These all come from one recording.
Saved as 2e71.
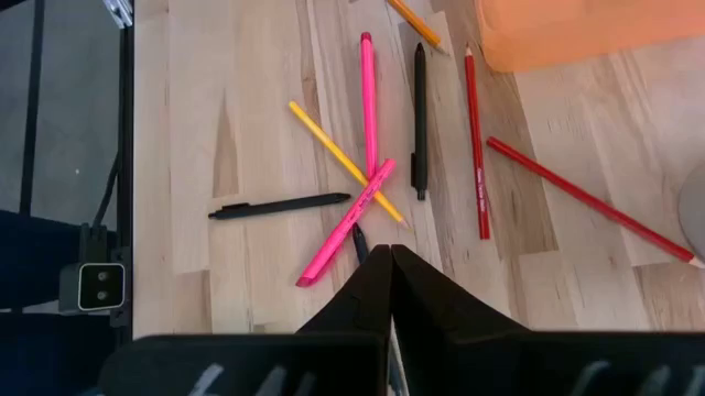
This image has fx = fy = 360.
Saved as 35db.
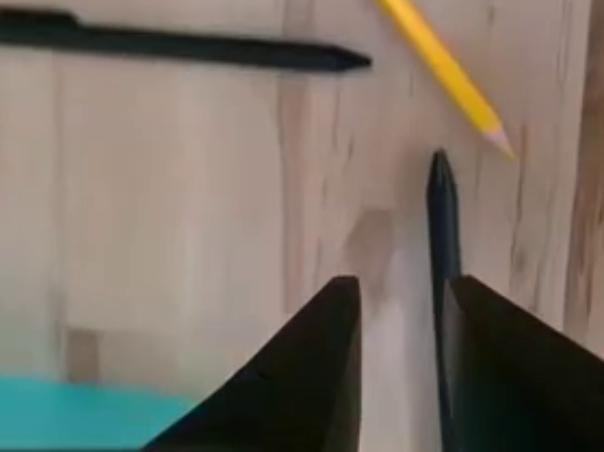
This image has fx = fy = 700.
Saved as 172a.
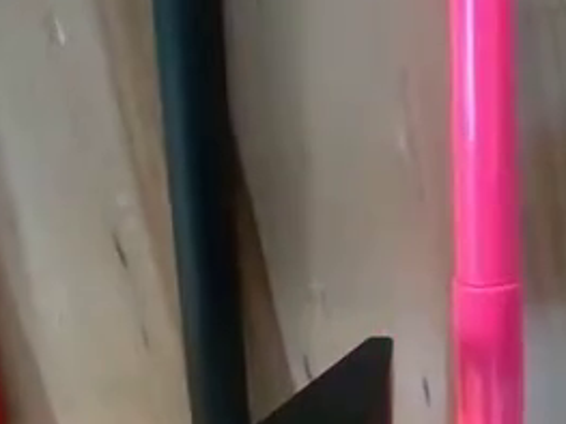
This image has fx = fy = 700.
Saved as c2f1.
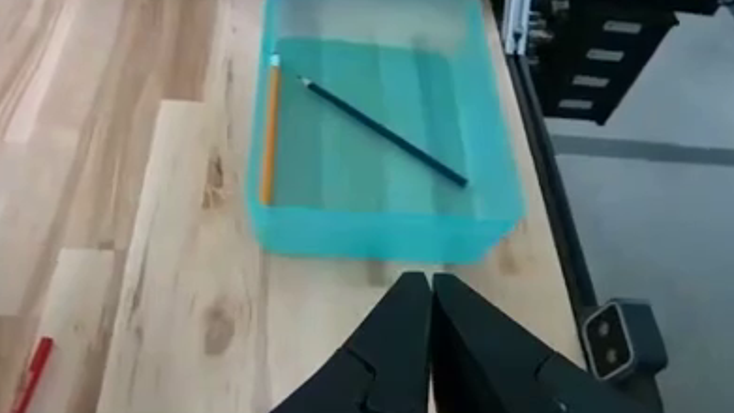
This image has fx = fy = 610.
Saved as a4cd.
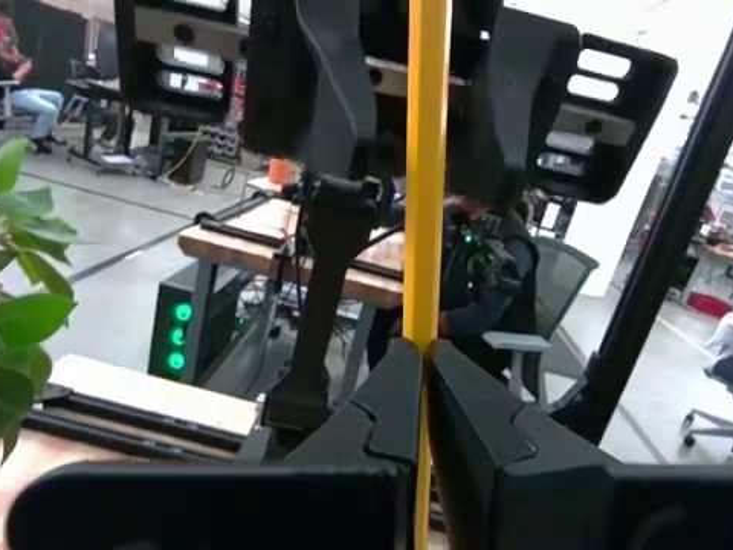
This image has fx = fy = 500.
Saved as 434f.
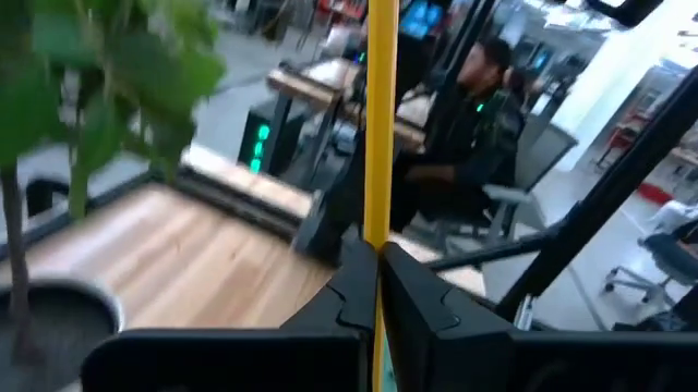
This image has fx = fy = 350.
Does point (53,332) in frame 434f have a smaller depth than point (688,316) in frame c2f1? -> yes
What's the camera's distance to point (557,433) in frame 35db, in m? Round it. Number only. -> 0.06
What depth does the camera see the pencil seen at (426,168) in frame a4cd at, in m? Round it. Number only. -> 0.09
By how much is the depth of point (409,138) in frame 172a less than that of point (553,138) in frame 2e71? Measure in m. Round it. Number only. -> 0.17
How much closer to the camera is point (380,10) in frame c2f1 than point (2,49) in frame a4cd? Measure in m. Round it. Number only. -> 4.32
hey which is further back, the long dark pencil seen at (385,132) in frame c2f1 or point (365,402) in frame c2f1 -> long dark pencil seen at (385,132) in frame c2f1
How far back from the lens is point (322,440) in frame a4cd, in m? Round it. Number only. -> 0.06
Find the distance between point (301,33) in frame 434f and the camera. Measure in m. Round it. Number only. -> 5.83
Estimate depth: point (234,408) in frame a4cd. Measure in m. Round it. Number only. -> 0.80
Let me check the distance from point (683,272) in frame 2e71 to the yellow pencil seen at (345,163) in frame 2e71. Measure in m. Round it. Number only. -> 0.27
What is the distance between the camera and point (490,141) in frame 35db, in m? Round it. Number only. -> 0.23
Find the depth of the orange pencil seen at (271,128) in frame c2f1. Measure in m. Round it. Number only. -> 0.50
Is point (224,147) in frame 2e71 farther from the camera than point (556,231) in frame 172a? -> yes
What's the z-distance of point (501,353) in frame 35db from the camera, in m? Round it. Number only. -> 0.08
